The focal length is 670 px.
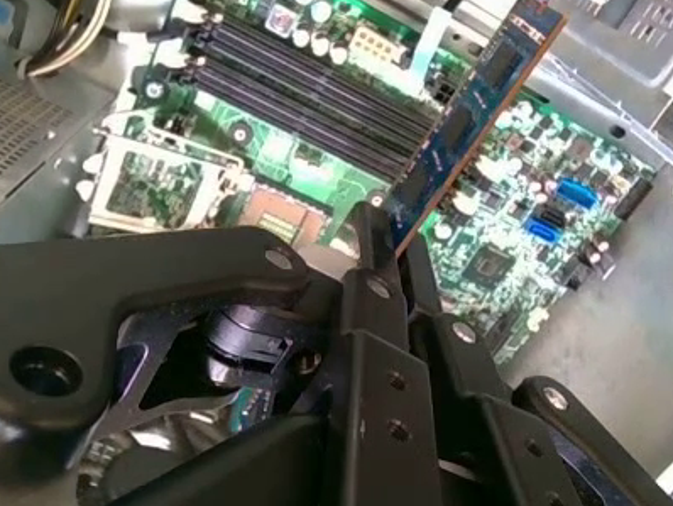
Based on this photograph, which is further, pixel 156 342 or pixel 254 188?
pixel 254 188

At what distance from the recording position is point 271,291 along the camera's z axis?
109mm

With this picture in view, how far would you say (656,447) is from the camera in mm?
267

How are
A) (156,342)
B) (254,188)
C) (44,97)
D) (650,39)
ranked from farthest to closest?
(254,188)
(44,97)
(650,39)
(156,342)

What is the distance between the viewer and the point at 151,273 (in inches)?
3.64

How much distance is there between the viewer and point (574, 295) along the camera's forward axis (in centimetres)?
36.1

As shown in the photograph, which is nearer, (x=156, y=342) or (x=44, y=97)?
(x=156, y=342)

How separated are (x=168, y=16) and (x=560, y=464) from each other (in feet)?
0.866

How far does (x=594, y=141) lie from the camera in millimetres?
325

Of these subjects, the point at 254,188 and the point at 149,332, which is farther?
the point at 254,188

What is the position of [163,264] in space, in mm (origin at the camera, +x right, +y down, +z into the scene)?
(-24, 2, 96)

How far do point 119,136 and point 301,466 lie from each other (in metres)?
0.249

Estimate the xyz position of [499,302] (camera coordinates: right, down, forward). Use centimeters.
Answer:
(9.1, 2.7, 36.9)

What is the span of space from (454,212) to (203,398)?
0.237m

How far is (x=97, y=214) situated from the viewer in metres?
0.320

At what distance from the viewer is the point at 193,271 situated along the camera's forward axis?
98 millimetres

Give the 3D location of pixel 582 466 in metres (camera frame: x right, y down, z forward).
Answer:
(0.039, 0.034, 0.103)

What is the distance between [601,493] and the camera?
101 mm

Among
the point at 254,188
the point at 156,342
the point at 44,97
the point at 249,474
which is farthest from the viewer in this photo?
the point at 254,188

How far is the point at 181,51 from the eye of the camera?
11.57 inches

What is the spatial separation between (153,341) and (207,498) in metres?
0.031

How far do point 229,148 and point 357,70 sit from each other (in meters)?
0.072

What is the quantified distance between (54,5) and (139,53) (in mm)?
40
